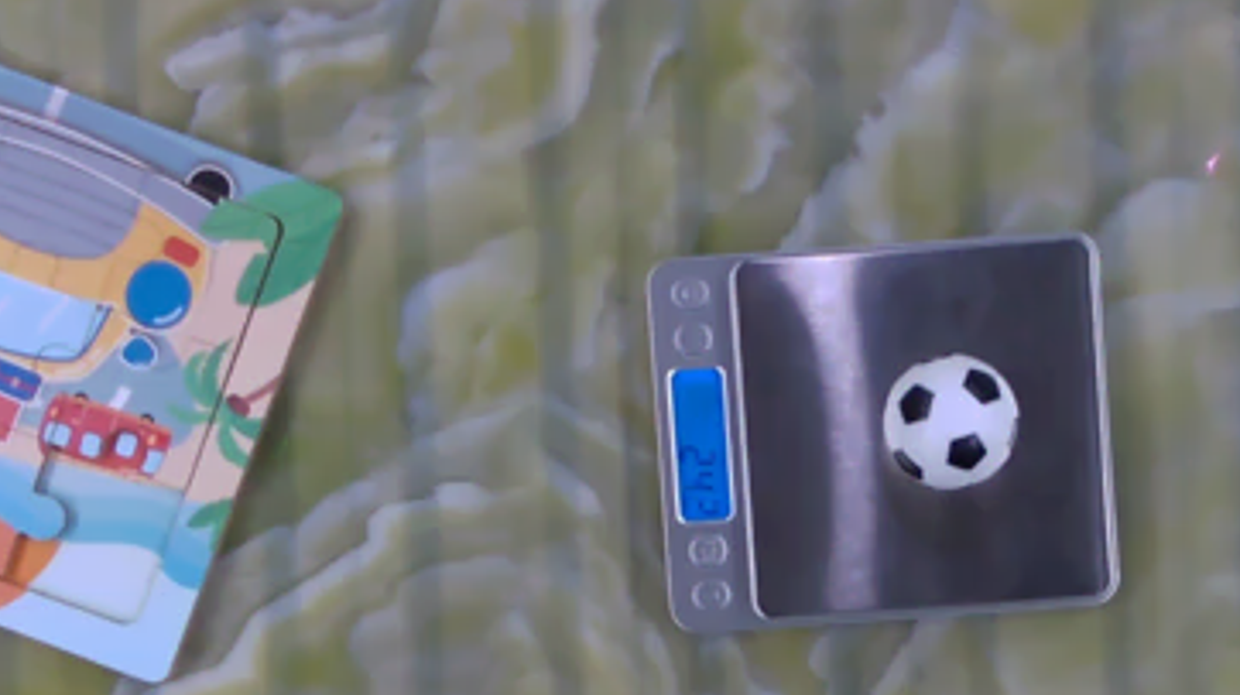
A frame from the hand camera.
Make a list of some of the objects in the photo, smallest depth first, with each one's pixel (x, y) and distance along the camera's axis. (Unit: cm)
- small soccer ball: [950, 422], 40.4 cm
- silver digital scale: [882, 433], 44.2 cm

